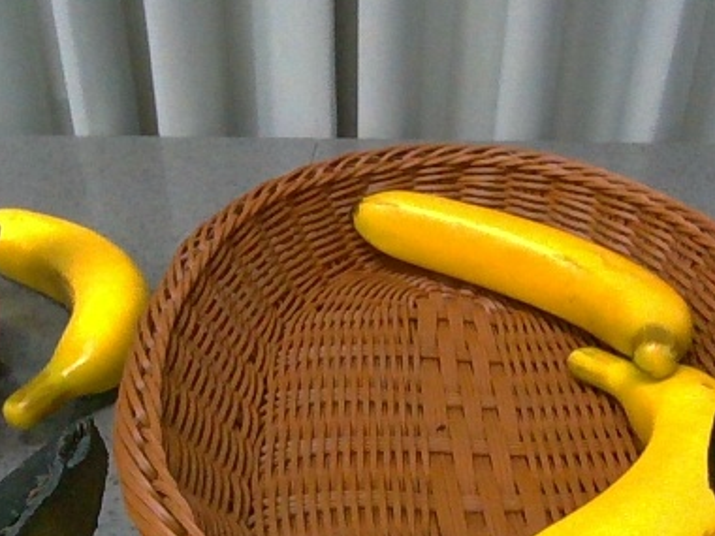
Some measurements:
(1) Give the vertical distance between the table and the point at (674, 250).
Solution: 5.1cm
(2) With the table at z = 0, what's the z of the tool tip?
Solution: 15.7cm
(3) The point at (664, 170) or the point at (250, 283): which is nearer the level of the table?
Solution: the point at (664, 170)
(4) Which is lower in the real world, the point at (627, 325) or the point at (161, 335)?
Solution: the point at (627, 325)
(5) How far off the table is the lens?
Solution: 22.8cm
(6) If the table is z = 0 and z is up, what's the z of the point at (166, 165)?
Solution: 0.0cm
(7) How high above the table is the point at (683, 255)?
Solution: 5.3cm
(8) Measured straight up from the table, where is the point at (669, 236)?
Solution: 5.5cm
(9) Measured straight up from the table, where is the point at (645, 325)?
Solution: 4.7cm
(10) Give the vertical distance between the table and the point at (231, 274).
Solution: 4.9cm
